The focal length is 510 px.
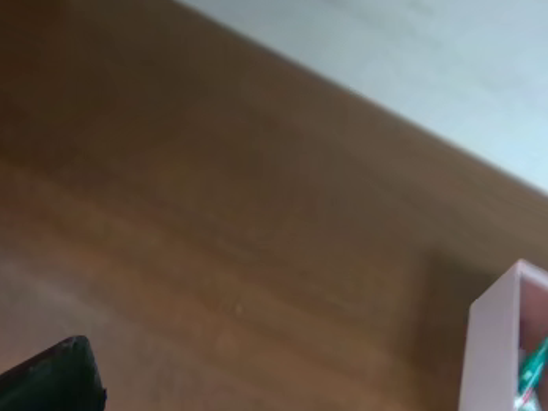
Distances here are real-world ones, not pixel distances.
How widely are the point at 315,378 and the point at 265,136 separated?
32.0 centimetres

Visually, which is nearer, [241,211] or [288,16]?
[241,211]

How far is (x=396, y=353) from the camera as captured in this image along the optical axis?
0.502m

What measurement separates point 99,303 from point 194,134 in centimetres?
24.3

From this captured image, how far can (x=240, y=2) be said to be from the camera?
2.595 ft

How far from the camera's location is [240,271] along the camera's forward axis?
513 millimetres

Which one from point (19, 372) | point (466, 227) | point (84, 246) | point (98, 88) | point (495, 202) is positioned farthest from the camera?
point (495, 202)

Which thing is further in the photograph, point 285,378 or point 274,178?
point 274,178

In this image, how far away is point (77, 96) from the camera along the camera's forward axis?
60.5 centimetres

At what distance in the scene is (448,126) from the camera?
2.589 feet

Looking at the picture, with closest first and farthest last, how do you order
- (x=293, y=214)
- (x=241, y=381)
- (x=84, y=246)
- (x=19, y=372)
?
(x=19, y=372)
(x=241, y=381)
(x=84, y=246)
(x=293, y=214)

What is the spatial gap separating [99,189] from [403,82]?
477 mm

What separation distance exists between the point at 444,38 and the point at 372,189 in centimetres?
25.7

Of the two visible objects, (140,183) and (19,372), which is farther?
(140,183)

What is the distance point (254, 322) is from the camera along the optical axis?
481mm

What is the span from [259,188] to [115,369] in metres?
0.250

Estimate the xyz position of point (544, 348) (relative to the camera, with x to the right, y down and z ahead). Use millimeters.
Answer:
(276, 148, 494)

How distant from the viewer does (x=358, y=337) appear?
50.1 cm

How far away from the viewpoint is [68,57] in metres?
0.644

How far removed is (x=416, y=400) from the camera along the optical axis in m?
0.473

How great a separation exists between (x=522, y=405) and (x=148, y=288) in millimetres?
356

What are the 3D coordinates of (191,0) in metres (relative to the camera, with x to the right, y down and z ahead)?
(-0.128, -0.325, 0.820)

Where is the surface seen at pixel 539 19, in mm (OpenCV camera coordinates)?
(361, -254, 640)
